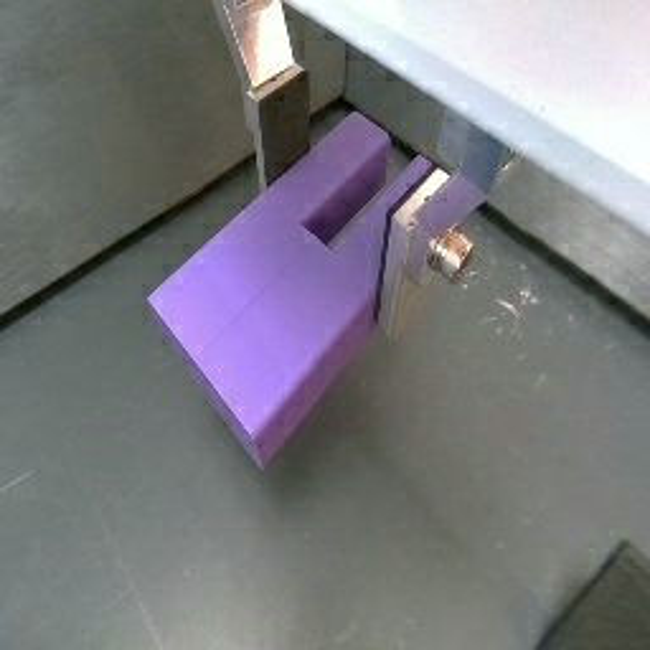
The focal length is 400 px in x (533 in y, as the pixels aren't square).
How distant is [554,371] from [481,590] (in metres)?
0.098

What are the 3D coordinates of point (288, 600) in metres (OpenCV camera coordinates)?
(-0.011, 0.080, 0.152)

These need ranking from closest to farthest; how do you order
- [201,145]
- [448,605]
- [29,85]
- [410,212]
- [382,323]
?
1. [410,212]
2. [382,323]
3. [448,605]
4. [29,85]
5. [201,145]

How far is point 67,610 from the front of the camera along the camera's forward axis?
149mm

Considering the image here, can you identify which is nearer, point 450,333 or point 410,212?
point 410,212

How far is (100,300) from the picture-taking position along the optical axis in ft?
0.722

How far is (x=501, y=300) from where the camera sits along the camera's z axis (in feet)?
0.747

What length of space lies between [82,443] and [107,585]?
0.052 metres

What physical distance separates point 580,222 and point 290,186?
185 mm

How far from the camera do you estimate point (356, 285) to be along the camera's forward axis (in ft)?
0.393

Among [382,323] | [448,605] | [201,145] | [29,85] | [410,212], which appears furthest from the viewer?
[201,145]

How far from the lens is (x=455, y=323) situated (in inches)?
8.61

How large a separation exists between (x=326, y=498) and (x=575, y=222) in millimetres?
188

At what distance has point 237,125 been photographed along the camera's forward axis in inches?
10.49

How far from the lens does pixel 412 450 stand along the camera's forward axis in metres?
0.183

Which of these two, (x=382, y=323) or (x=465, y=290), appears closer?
(x=382, y=323)

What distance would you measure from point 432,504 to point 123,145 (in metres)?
0.221

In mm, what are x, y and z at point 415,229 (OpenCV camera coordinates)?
(24, -18, 99)

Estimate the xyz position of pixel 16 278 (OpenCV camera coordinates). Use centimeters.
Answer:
(-15.9, -1.9, 20.7)

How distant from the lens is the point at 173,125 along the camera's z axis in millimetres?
244

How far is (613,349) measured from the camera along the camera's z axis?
8.40 inches

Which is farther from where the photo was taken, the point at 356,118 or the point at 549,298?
the point at 549,298

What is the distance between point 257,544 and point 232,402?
0.078 m
